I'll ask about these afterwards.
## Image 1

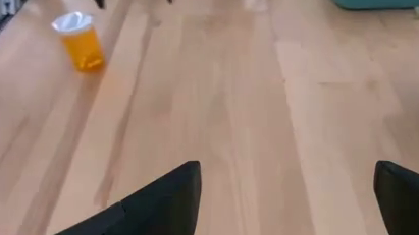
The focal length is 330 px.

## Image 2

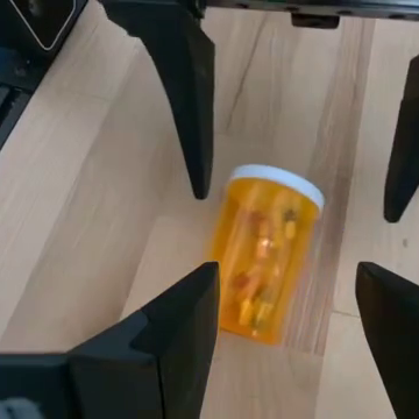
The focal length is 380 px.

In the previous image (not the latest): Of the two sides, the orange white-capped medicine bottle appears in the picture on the left.
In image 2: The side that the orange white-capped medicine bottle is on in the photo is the right.
